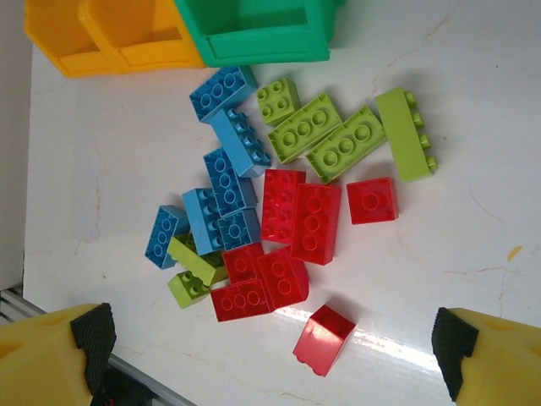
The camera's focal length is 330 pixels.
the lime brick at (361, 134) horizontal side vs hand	right
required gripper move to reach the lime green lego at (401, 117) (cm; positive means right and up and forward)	(+9, +2, +16)
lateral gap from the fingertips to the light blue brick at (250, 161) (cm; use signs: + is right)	-2
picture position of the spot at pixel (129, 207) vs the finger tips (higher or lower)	higher
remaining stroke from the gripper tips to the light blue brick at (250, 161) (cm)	21
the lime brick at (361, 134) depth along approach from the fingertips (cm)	19
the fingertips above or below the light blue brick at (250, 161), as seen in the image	below
